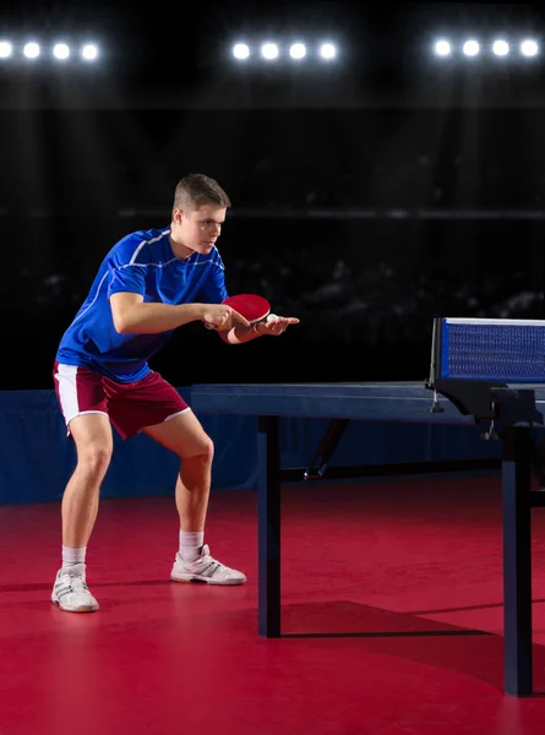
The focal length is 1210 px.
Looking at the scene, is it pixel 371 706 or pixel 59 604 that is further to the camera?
pixel 59 604

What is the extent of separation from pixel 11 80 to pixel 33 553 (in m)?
4.83

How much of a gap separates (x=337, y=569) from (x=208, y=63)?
5.86m

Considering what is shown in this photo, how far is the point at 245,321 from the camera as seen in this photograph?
400 centimetres

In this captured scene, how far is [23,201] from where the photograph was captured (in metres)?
9.48

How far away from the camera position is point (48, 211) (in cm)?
957

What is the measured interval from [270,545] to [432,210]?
7056mm

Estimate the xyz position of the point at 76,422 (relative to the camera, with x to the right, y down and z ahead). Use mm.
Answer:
(-738, 205, 4555)

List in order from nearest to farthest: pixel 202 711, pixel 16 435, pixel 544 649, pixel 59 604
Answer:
pixel 202 711 → pixel 544 649 → pixel 59 604 → pixel 16 435

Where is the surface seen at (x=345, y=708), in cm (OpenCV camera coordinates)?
(19, 88, 312)

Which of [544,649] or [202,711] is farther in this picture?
[544,649]

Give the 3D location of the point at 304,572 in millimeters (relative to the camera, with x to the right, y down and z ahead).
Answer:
(138, 889, 5242)

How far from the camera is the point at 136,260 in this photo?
4367mm

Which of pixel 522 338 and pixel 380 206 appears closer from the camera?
pixel 522 338

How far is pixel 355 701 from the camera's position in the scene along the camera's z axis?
3.19 metres

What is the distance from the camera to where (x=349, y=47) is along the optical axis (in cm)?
1036

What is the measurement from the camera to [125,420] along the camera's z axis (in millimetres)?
4758

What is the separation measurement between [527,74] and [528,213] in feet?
4.01

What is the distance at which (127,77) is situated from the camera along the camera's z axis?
9812mm

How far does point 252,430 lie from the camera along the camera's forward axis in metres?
8.71

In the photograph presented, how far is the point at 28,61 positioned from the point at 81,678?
7047mm

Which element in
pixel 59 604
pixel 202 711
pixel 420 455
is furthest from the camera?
pixel 420 455

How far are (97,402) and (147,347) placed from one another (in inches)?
11.2
